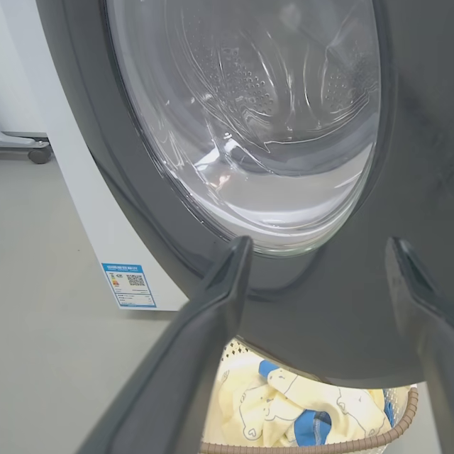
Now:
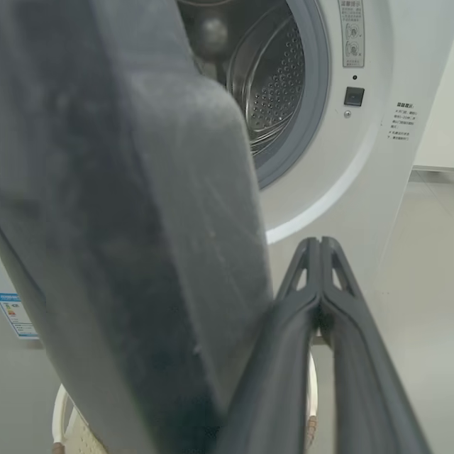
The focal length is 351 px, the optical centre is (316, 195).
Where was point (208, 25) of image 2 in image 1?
[286, 9]
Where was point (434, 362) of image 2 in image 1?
out of view
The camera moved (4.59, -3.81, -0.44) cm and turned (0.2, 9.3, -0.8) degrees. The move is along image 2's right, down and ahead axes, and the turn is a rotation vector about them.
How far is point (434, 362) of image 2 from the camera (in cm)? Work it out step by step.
In image 1: out of view, so can't triangulate
Depth ≈ 65.9 cm
